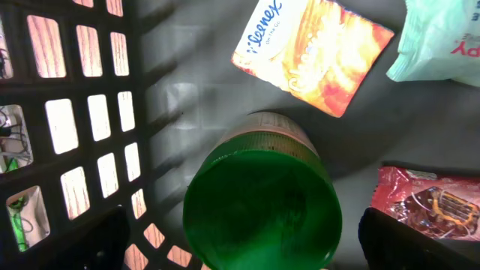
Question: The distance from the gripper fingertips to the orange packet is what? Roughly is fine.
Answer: Something like 4 in.

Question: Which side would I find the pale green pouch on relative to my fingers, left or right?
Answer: I'm going with right.

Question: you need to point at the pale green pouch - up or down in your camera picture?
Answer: Nudge it up.

